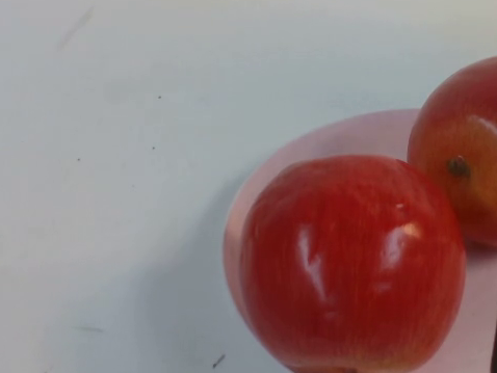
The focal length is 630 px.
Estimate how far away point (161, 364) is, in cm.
25.1
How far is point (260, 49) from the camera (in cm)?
43.2
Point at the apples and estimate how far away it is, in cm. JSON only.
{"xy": [352, 260], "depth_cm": 19.1}
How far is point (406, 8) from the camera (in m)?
0.467
